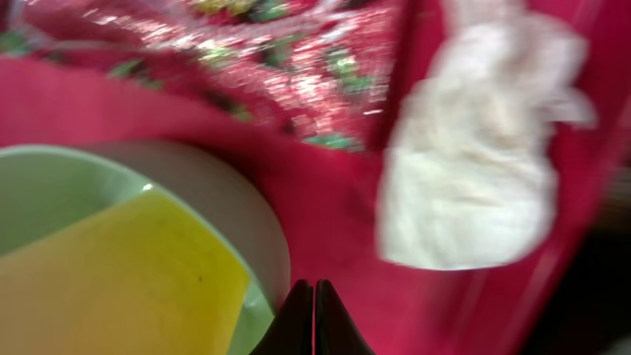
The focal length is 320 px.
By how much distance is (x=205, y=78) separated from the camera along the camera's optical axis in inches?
4.33

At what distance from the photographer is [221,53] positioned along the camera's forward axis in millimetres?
107

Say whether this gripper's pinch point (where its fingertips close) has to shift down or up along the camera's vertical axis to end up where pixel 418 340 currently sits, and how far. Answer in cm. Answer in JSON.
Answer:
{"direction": "down", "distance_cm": 3.9}

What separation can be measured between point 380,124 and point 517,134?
1.55 inches

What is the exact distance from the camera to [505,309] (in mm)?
118

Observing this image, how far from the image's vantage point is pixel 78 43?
115mm

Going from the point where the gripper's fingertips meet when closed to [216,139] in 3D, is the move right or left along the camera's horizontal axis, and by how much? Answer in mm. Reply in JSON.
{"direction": "left", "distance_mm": 37}

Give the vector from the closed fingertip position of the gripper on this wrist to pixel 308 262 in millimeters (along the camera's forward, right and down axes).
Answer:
(43, -2, 2)

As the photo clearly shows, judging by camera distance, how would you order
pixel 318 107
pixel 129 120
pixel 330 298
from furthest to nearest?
1. pixel 129 120
2. pixel 318 107
3. pixel 330 298

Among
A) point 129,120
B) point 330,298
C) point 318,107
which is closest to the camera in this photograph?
point 330,298

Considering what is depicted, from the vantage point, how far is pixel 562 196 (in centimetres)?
9.8

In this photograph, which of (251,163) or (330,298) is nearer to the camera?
(330,298)

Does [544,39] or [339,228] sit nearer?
[544,39]

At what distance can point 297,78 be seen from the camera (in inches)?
4.15

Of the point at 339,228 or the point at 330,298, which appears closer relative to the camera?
the point at 330,298

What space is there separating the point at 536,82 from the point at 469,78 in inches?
0.68

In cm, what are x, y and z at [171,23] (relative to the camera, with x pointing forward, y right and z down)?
(10.8, -4.8, -5.2)

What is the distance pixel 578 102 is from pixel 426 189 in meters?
0.048

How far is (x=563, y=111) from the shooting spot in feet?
0.288

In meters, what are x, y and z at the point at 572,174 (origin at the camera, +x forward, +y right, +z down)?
(0.095, 0.078, -0.001)

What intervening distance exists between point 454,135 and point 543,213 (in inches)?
1.33

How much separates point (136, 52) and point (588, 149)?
0.149 meters

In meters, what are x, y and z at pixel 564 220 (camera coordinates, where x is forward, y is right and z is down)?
(0.100, 0.079, 0.014)

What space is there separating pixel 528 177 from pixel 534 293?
0.051 metres

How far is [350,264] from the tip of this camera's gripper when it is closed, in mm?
42

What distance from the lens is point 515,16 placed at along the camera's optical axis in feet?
0.283

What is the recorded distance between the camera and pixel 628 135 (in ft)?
0.291
